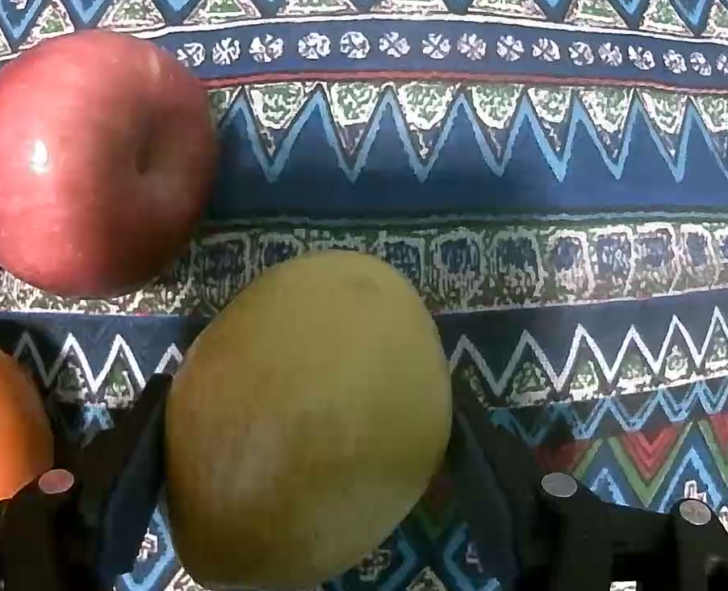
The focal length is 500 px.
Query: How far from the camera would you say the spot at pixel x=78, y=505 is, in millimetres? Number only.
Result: 65
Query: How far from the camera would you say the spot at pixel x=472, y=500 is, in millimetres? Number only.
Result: 89
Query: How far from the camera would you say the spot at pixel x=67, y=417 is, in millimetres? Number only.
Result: 138
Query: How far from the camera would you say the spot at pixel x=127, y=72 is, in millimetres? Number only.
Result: 92
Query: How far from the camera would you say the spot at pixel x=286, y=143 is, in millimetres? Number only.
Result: 152
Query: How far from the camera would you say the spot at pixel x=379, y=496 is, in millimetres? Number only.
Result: 89
